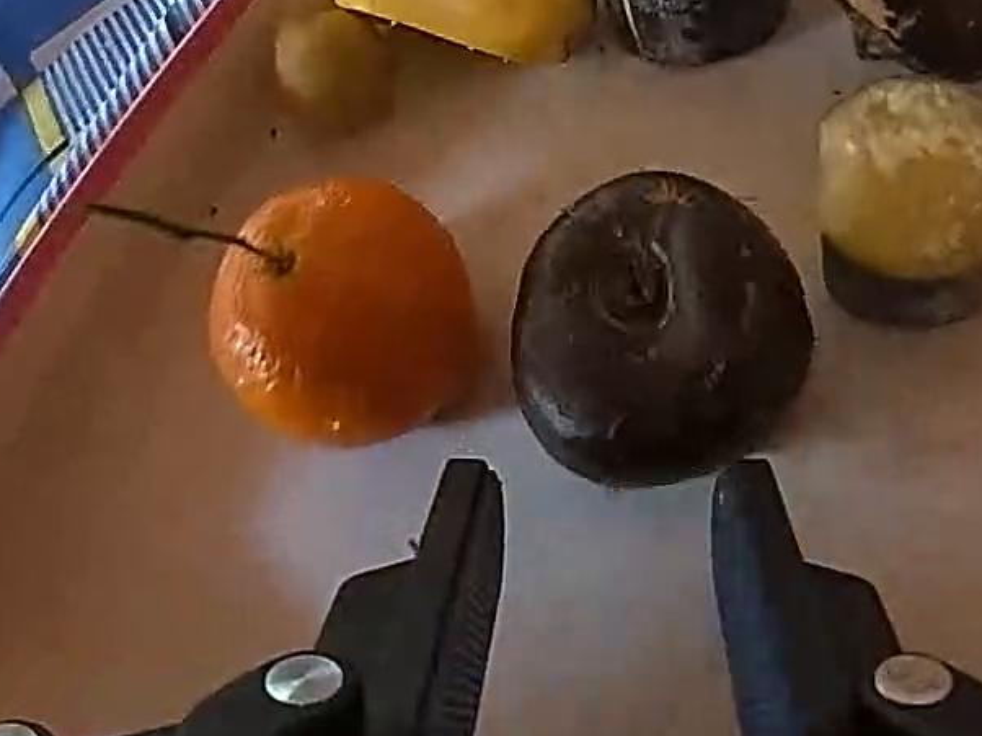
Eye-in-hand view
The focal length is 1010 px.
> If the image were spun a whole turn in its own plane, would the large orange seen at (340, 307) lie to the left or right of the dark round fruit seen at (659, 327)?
Left
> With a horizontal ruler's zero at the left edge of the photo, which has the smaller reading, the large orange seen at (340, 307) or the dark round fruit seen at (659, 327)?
The large orange
